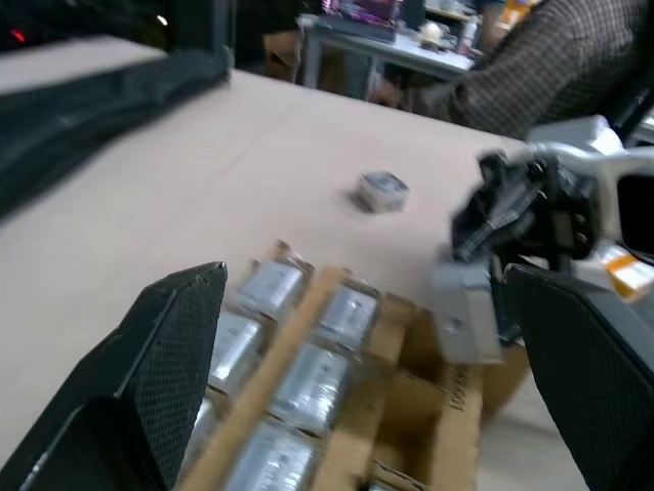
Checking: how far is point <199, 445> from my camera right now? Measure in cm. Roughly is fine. 16 centimeters
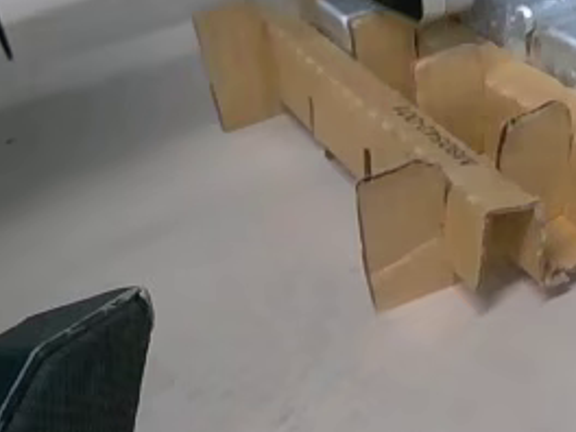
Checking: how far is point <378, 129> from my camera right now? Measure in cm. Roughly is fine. 28 centimeters
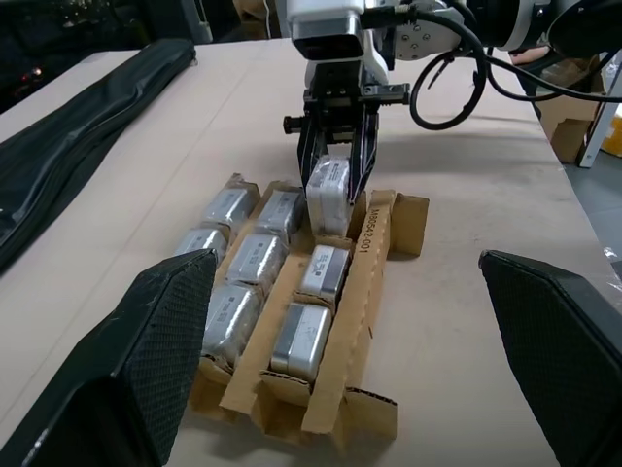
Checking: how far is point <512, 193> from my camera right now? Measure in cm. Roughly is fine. 32 centimeters
